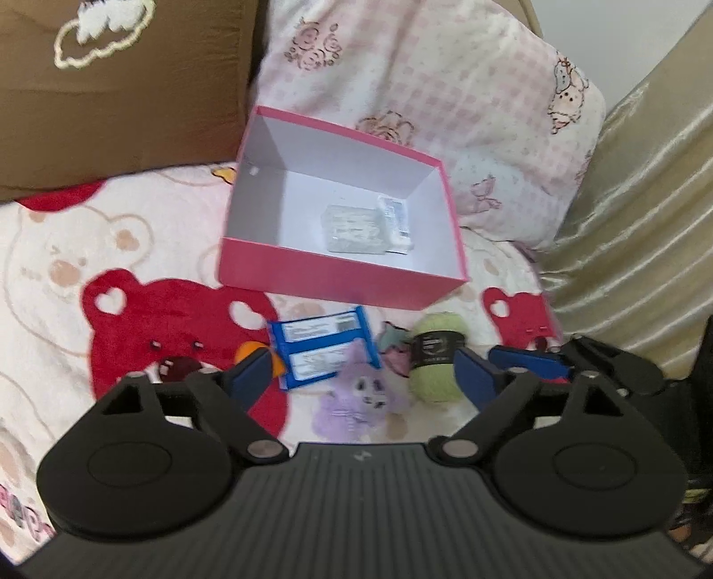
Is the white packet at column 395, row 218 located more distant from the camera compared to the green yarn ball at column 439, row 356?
Yes
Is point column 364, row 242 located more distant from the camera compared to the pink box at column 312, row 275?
Yes
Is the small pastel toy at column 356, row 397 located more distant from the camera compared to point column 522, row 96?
No
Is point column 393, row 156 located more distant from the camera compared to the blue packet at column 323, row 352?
Yes
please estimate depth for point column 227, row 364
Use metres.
0.348
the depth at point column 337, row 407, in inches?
13.8
